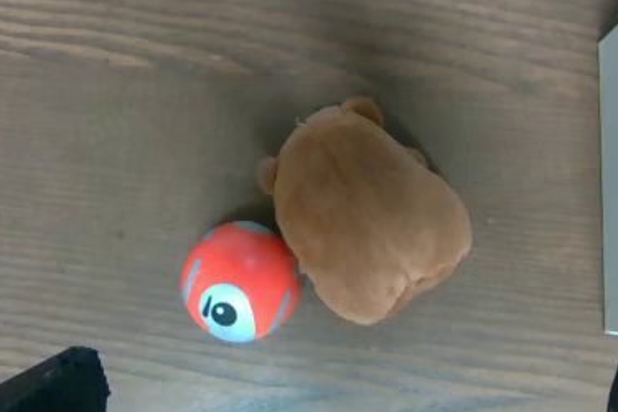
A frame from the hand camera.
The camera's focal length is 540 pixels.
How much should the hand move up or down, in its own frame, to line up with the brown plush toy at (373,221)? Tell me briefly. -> It's 1.6 inches down.
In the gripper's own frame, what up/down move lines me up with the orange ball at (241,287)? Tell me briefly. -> Shift 3.0 inches down.
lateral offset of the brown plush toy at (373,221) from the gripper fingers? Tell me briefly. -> Close to 0.4 inches right.
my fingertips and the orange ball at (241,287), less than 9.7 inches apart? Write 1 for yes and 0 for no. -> 1
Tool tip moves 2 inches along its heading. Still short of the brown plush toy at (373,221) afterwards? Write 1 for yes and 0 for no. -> 1
